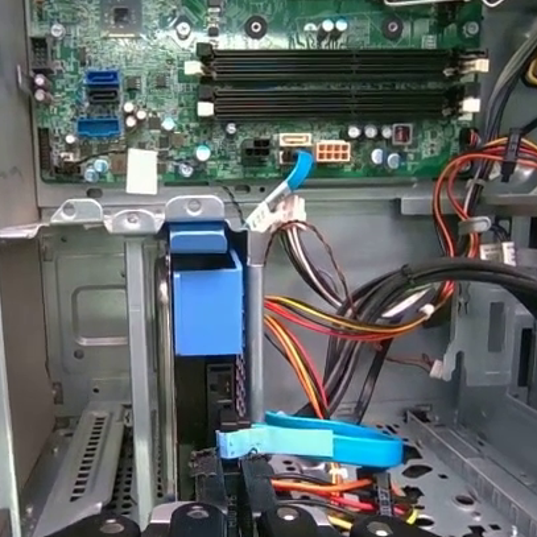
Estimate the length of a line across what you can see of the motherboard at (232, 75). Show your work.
Physical size ≈ 24.0 cm
Edge pixels: (31, 75), (476, 75)
Size in pixels = 476 − 31 = 445 px
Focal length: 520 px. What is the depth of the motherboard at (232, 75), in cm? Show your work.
Depth = focal length × physical size ÷ size in pixels = 520 × 24.0 ÷ 445 = 28.0 cm
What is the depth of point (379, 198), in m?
0.310
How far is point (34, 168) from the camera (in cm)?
29.0
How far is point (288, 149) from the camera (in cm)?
28.9
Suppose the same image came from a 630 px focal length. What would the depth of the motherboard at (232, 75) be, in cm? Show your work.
Depth = focal length × physical size ÷ size in pixels = 630 × 24.0 ÷ 445 = 34.0 cm
